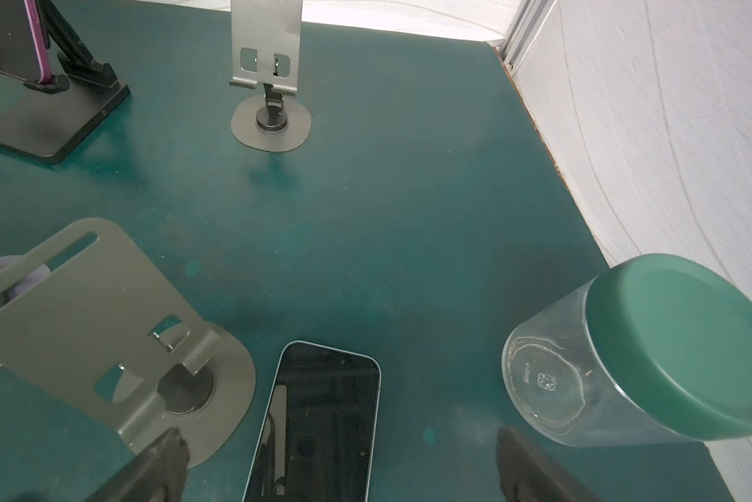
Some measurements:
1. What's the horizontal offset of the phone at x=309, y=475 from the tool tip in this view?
left by 1.7 centimetres
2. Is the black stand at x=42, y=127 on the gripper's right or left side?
left
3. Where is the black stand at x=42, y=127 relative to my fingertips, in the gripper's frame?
left by 27.0 centimetres; up by 6.3 centimetres; forward by 25.2 centimetres
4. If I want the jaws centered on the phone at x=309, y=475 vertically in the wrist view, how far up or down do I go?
down by 10.6 centimetres
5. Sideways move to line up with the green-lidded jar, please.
right by 13.7 centimetres
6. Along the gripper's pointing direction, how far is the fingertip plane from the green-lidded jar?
4.4 centimetres
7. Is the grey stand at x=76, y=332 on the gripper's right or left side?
left
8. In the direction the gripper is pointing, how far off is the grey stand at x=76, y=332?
4.2 centimetres
